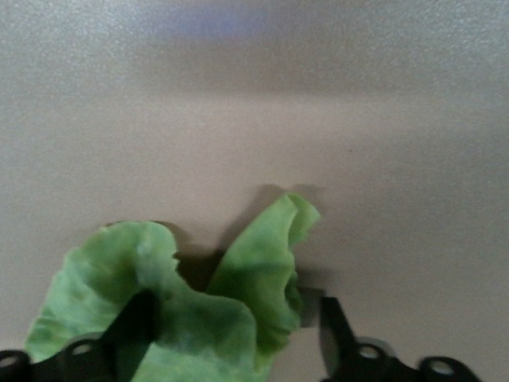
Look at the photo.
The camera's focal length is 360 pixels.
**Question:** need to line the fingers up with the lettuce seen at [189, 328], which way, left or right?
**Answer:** Should be left.

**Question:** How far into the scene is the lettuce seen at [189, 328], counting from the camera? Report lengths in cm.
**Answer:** 13.2 cm or so.

